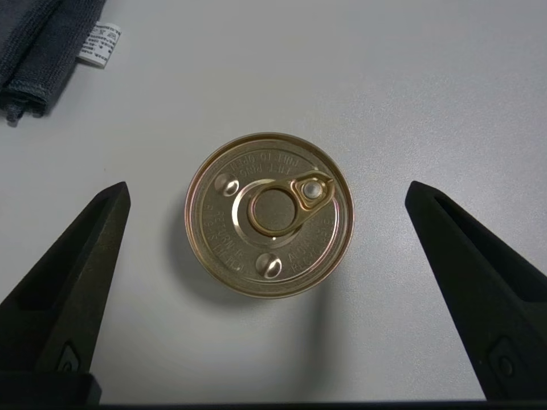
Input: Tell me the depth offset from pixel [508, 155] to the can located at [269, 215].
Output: -5.8 cm
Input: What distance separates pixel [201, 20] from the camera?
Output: 22.8 cm
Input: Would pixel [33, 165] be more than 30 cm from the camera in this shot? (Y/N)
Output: N
